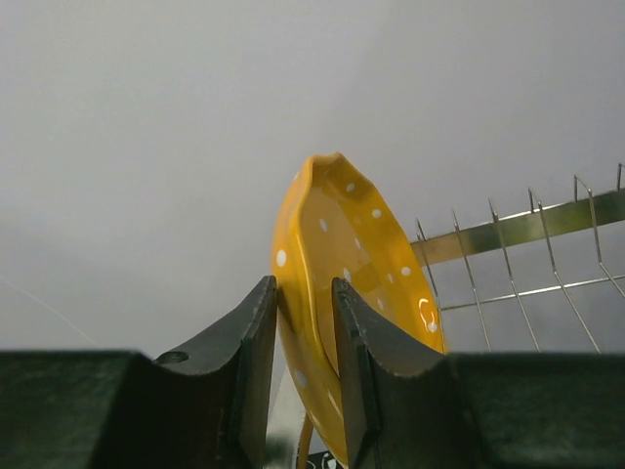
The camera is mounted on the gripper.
From the camera, how far is the spot at (258, 105)?
a) 56 centimetres
b) 35 centimetres
c) 22 centimetres
Answer: b)
What's the z-distance of the spot at (318, 56) from the camera?
a) 32 centimetres
b) 17 centimetres
Answer: a)
Roughly how far is the spot at (41, 60) from the spot at (552, 348) in the actual scene?
a) 121 centimetres
b) 227 centimetres
c) 64 centimetres
Answer: c)
How far is the spot at (297, 27) from where the picture was taken?
a) 55 centimetres
b) 10 centimetres
c) 31 centimetres
d) 18 centimetres
Answer: c)
the camera and the spot at (41, 60) less than 50 centimetres apart?
a) No
b) Yes
Answer: b)
Give the depth of the spot at (218, 181) relative to the camera.
a) 19 centimetres
b) 10 centimetres
c) 38 centimetres
Answer: c)
